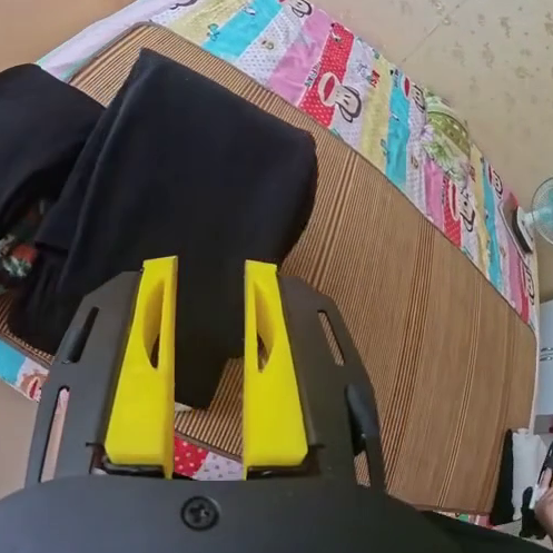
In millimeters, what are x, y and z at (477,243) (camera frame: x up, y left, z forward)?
(115, -751, 1046)

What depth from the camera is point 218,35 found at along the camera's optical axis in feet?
2.344

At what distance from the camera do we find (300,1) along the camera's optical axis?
982mm

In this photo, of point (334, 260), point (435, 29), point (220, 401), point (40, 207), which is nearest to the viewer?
point (40, 207)

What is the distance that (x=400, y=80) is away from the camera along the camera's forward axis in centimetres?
111.5

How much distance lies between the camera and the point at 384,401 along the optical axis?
64.7 centimetres

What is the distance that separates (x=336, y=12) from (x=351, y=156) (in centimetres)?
79.5

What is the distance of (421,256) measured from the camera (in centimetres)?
83.6

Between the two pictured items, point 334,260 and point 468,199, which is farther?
point 468,199

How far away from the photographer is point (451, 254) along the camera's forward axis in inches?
36.33

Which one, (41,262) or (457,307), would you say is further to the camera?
(457,307)

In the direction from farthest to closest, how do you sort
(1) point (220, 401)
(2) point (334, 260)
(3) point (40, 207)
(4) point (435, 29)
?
(4) point (435, 29) → (2) point (334, 260) → (1) point (220, 401) → (3) point (40, 207)

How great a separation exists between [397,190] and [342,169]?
210mm

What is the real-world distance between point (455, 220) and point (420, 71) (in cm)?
69.4

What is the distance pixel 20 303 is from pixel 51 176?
0.158 meters

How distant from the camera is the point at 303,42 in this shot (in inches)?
34.54

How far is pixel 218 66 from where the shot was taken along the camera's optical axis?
0.677 metres

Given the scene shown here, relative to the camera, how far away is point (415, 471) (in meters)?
0.658

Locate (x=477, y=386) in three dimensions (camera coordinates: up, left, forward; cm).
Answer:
(-33.3, -63.3, 84.4)

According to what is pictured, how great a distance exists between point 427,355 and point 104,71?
1.011 m

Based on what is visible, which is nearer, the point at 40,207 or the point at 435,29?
the point at 40,207

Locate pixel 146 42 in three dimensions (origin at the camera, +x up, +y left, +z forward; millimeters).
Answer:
(574, 293, 588)

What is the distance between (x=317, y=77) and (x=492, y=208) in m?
0.953
